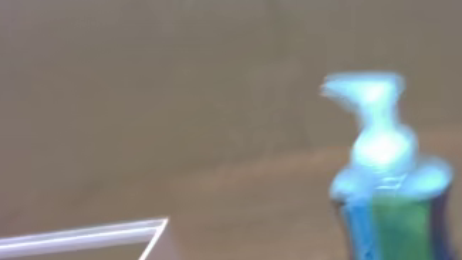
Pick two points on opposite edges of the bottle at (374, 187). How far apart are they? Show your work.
Real size ≈ 8.3 cm
Endpoints: (330, 190), (450, 182)
Size in the image = sqrt((450 - 330)^2 + (190 - 182)^2) = 120 px
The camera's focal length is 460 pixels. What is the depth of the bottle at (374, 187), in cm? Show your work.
Depth = focal length * real size / size in the image = 460 * 8.3 / 120 = 31.8 cm
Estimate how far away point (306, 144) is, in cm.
63.8
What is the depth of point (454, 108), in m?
0.588
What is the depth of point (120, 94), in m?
0.635
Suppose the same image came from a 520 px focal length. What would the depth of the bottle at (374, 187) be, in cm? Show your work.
Depth = focal length * real size / size in the image = 520 * 8.3 / 120 = 36.0 cm
